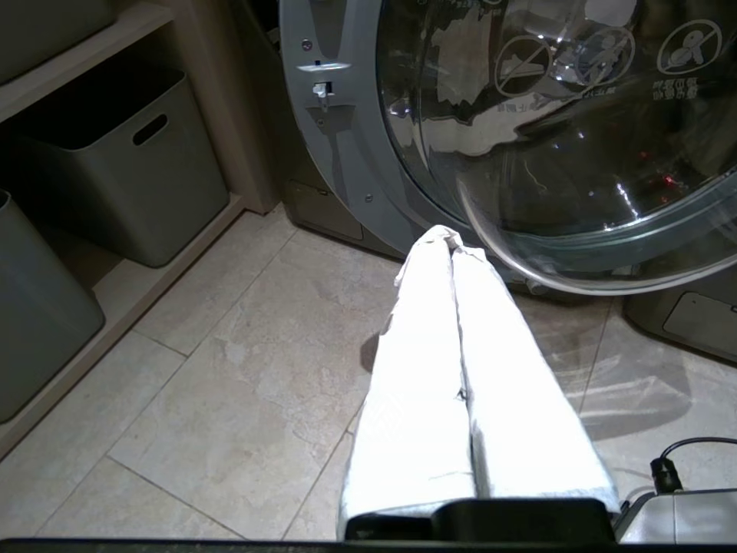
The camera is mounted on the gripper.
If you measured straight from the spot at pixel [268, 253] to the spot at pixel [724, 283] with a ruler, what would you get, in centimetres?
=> 90.5 centimetres.
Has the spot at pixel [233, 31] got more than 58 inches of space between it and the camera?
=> No.
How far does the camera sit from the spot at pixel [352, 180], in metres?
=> 0.492 metres.
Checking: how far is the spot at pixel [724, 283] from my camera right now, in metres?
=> 0.743 metres.
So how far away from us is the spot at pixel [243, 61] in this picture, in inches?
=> 38.6 inches.
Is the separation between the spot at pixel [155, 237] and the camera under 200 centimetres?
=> Yes.
